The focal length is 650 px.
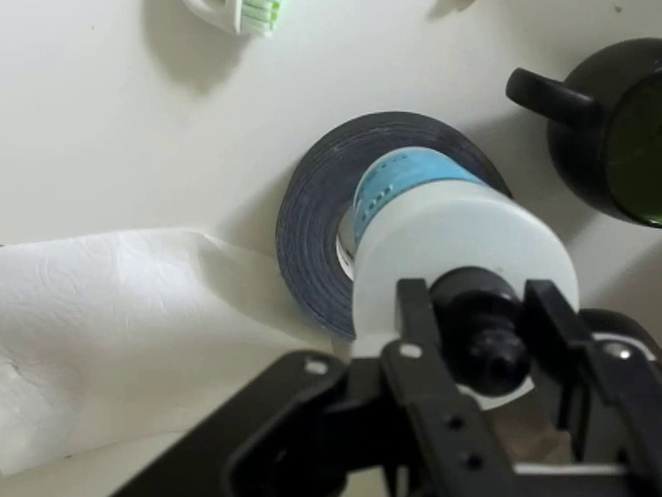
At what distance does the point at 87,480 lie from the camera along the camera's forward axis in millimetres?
541

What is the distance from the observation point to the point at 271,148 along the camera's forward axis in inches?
17.54

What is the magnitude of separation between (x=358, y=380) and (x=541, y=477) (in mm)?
41

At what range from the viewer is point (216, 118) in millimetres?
441

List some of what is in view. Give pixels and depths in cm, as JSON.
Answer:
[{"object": "black tape", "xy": [314, 236], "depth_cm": 41.5}, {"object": "paper towel", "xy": [113, 329], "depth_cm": 46.5}]

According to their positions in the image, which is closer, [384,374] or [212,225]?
[384,374]

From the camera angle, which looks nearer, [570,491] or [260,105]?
[570,491]

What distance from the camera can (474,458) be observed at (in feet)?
0.290

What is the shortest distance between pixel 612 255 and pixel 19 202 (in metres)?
0.423

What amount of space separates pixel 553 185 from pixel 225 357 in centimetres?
26.2

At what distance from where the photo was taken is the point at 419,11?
0.413 metres

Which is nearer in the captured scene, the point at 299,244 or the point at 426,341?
the point at 426,341

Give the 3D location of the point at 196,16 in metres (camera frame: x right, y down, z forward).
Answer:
(-0.086, -0.148, 0.419)

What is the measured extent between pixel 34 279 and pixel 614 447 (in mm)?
448

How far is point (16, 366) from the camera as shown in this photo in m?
0.495

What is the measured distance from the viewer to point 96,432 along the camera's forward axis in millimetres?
518

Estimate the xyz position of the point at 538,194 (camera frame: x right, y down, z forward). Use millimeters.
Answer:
(146, -38, 449)

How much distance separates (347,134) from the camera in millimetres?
395
